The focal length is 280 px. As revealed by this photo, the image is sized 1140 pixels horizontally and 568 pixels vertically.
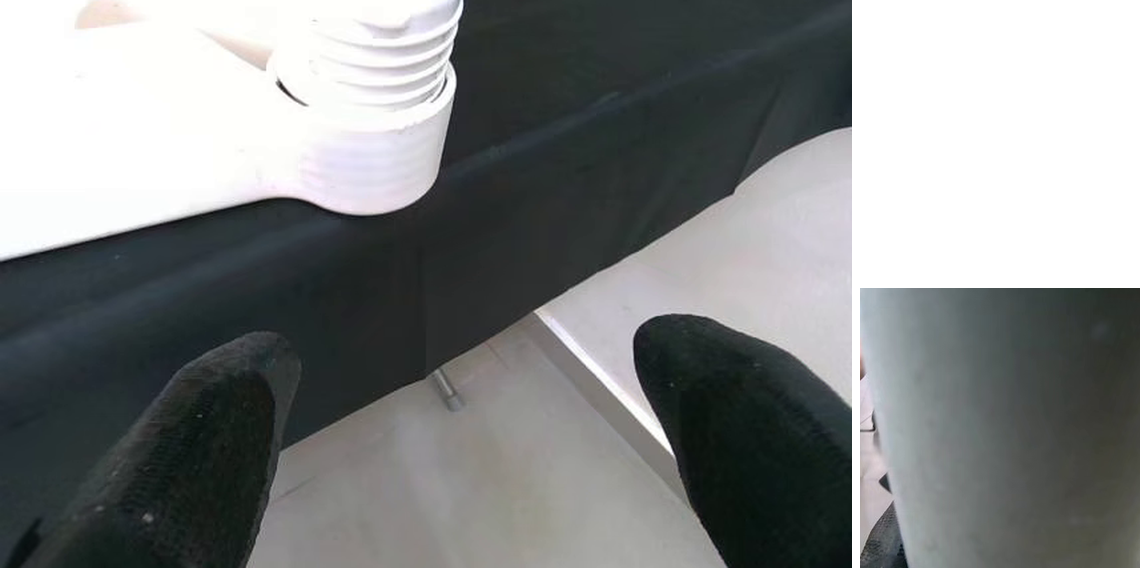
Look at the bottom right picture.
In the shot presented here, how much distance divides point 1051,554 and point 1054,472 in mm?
19

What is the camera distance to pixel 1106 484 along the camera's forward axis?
5.1cm

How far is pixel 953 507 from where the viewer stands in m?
0.05

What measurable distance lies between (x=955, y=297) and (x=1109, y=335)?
0.074ft

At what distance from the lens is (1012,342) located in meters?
0.04

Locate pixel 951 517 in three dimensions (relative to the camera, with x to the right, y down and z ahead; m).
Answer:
(-0.009, 0.017, 0.054)

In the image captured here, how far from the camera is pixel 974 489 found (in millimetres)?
51

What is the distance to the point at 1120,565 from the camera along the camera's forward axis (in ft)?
0.20

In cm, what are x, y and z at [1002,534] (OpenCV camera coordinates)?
(0.0, 2.0, 5.4)

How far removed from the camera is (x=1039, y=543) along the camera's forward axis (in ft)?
0.18

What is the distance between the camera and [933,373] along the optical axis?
0.147 ft

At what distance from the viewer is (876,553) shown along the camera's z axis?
6.1 cm

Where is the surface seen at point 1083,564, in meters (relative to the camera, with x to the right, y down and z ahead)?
(0.017, 0.028, 0.058)

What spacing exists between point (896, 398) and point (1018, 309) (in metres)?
0.03

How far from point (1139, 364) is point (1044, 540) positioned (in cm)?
3.5

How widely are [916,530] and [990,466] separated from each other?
24 mm

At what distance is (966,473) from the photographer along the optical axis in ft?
0.16

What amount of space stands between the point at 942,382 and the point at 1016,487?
2.2 cm
